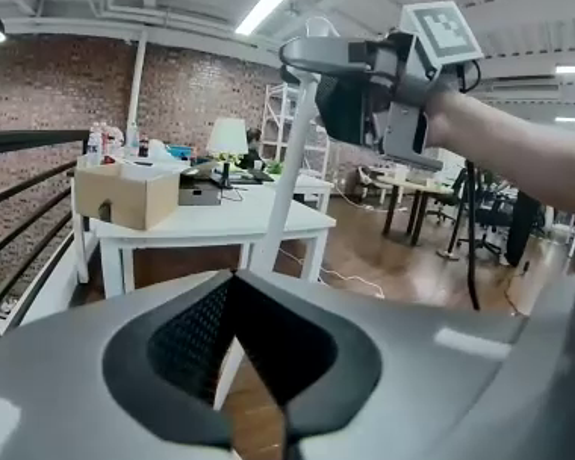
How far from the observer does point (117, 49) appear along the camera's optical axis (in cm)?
194.3

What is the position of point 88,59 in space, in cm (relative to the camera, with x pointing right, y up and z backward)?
(-273.0, 226.5, -178.7)

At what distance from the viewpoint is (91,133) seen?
35.59 inches

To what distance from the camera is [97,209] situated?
491 millimetres

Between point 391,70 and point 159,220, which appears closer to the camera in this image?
point 391,70

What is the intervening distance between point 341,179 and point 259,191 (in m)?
4.135

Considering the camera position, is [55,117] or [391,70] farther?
[55,117]

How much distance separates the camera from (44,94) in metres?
1.640

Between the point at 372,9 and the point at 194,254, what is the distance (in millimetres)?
3739

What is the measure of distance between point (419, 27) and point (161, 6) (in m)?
4.006

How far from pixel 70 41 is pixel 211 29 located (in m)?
2.184

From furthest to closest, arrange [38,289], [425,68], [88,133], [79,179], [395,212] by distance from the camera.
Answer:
[395,212], [88,133], [38,289], [79,179], [425,68]

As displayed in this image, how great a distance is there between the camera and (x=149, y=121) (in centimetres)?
264.4

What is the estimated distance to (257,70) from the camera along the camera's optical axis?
3.196 metres

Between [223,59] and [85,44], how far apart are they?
2.200 m

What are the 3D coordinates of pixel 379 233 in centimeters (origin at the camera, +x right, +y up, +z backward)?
(125.2, -8.4, -324.3)

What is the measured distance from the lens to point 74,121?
2.064 m

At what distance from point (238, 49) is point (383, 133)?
3917 millimetres

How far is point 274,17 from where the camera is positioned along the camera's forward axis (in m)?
2.391

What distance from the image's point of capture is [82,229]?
1045 mm

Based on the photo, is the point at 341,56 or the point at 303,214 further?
the point at 303,214

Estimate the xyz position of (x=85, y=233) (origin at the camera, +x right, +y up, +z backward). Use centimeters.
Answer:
(-167.4, -14.4, -150.5)

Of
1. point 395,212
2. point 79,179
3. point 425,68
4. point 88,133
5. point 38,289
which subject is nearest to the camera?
point 425,68
